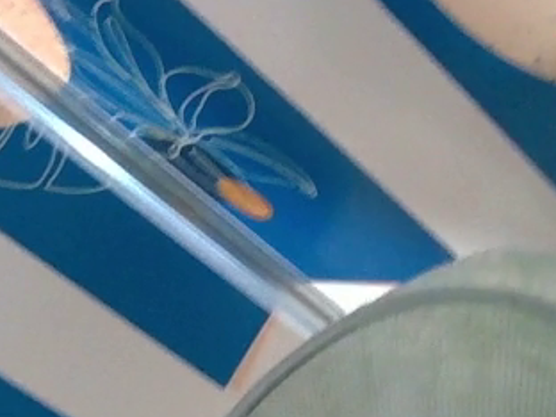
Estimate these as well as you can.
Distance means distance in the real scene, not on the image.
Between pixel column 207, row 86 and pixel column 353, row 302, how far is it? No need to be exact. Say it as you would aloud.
Twelve inches

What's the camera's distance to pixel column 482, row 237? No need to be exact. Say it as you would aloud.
Nineteen inches

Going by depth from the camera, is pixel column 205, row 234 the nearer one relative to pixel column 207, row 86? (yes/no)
No

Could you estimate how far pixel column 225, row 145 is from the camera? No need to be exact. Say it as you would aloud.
Twenty-two inches

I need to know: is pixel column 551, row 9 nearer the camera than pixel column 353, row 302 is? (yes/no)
Yes

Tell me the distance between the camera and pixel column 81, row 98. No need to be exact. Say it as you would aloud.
Twenty-five inches

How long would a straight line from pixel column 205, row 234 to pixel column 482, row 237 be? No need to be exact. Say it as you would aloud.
Twelve inches

